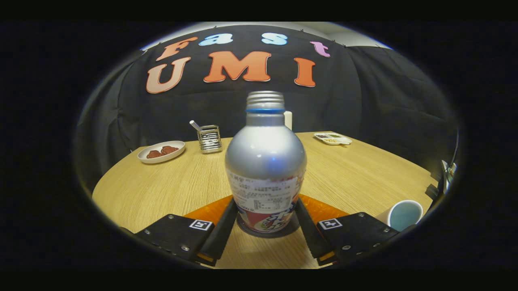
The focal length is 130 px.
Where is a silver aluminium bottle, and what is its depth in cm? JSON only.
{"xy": [264, 161], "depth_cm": 8.1}
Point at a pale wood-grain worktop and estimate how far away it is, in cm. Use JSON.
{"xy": [162, 182], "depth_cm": 22.1}
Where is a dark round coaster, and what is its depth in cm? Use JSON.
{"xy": [264, 235], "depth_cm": 12.3}
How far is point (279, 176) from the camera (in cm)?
8.2
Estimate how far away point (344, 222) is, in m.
0.064
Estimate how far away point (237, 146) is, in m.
0.089
